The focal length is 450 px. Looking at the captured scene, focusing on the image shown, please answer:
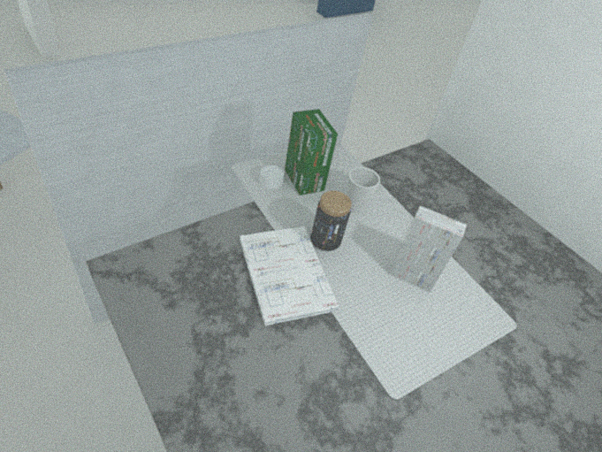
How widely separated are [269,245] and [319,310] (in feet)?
0.588

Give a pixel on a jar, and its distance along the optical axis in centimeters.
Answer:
(331, 220), 88.7 centimeters

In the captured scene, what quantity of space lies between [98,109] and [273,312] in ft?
2.128

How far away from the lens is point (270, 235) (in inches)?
37.53

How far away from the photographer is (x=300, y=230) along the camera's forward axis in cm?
97.6

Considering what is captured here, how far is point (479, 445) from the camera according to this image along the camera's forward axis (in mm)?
730

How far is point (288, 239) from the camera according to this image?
0.954m

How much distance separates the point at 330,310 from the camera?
85.6cm

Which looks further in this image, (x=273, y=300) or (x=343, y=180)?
(x=343, y=180)

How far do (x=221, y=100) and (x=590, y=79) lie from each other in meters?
0.871

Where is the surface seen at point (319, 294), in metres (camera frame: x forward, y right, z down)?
(0.868, 0.036, 0.132)

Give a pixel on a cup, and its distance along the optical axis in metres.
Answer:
(360,192), 0.995 metres

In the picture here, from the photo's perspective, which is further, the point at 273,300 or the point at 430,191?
the point at 430,191

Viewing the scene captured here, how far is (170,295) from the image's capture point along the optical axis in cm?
83.3

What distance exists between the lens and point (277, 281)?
875 mm

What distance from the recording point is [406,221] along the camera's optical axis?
1.057 metres

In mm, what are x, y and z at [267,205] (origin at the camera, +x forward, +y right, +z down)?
(1029, -77, -47)

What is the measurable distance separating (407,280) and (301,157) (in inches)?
13.76

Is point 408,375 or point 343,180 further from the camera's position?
point 343,180

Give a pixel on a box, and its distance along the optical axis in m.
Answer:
[309, 150], 0.971 m
